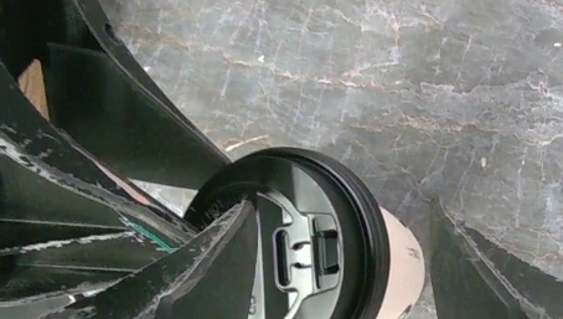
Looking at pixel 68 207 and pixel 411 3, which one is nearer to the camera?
pixel 68 207

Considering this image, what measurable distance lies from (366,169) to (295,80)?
82mm

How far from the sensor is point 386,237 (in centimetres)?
18.9

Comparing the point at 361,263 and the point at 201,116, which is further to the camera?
the point at 201,116

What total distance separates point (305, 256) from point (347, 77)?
17.3 centimetres

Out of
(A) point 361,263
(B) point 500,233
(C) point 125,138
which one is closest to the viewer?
(A) point 361,263

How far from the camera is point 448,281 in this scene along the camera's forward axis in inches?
4.64

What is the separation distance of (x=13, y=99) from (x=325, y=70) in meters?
0.22

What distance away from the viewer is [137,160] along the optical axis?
0.788 feet

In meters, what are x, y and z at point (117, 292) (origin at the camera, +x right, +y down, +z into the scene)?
(-0.026, 0.022, 0.092)

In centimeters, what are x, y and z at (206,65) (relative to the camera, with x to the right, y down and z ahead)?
(-5.3, -6.9, 39.8)

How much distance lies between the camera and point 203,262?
0.340ft

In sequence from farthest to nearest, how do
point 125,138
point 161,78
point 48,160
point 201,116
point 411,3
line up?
point 161,78, point 201,116, point 411,3, point 125,138, point 48,160

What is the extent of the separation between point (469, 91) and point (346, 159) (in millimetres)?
83

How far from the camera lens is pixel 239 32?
38.9 cm

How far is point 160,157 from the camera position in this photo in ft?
0.78

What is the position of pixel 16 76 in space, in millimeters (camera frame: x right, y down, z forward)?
(-92, -29, 201)

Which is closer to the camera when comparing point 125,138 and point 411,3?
point 125,138

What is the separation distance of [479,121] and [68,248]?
210 millimetres

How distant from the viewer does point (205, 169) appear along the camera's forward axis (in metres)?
0.24

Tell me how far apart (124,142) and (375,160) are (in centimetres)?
14.4

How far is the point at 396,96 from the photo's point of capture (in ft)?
1.03

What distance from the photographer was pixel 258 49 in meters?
0.38
